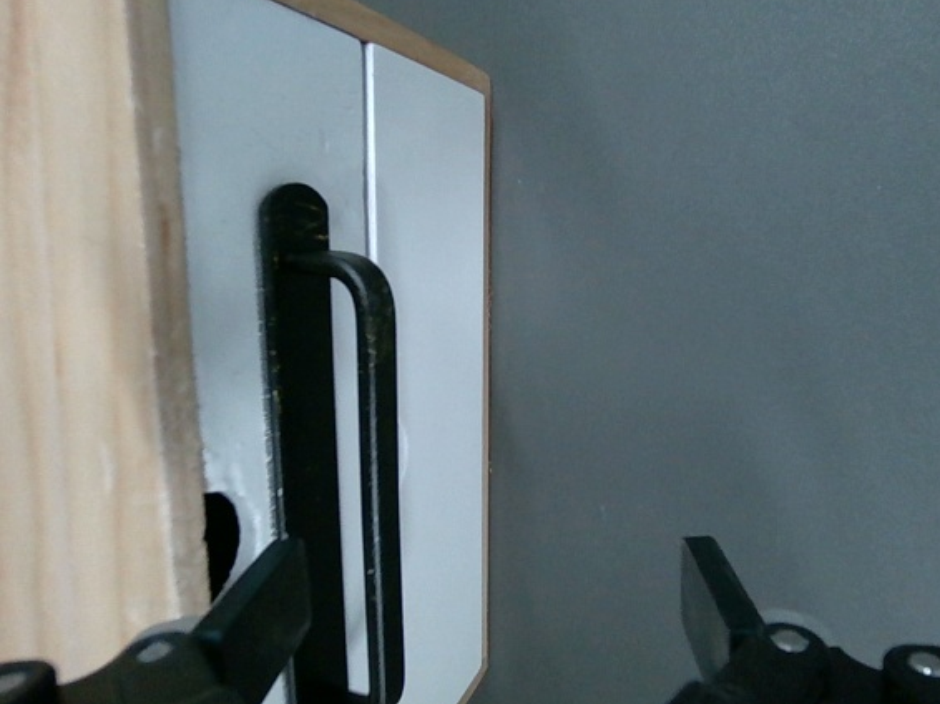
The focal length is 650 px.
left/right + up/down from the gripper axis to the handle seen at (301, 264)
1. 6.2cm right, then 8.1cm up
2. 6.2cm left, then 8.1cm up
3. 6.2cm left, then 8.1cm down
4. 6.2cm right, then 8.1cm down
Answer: 2. 6.2cm left, then 8.1cm up
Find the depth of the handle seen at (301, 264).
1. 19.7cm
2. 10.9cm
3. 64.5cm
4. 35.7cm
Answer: 1. 19.7cm
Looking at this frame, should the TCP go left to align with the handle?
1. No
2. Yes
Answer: 2. Yes
